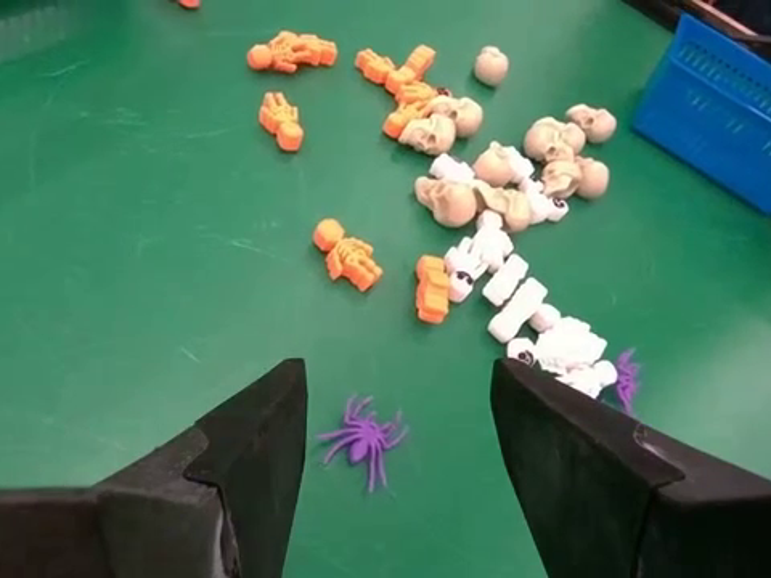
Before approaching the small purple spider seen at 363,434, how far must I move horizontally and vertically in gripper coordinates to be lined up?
It's 0.6 cm left and 5.4 cm down.
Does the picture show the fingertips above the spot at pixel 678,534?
Yep.
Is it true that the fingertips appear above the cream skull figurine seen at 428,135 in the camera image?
Nope.
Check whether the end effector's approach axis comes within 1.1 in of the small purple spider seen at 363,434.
Nope
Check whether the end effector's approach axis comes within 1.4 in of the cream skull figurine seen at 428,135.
Nope
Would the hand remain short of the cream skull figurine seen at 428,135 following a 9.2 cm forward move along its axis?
Yep
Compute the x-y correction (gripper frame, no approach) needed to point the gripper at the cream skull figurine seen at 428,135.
Shift 2.8 cm right and 4.0 cm up.
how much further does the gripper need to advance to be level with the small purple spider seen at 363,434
5.8 cm in the pointing direction.
